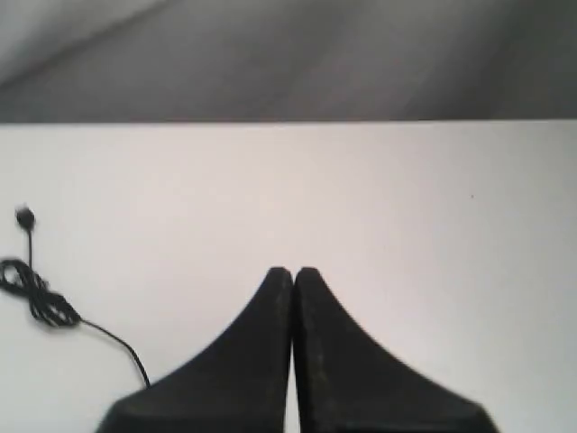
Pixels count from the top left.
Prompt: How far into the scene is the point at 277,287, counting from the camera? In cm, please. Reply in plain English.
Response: Seen from the camera, the point at 277,287 lies at a depth of 10.1 cm.

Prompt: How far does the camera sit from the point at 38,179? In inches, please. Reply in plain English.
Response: The estimated depth of the point at 38,179 from the camera is 19.8 in.

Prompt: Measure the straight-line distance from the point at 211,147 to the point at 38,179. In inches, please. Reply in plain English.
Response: The segment joining the point at 211,147 and the point at 38,179 has a length of 7.7 in.

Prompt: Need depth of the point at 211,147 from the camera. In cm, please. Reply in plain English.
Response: From the lens, the point at 211,147 is about 53.0 cm away.

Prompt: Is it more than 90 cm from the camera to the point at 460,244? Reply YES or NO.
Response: NO

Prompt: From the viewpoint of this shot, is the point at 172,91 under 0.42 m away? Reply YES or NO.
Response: NO

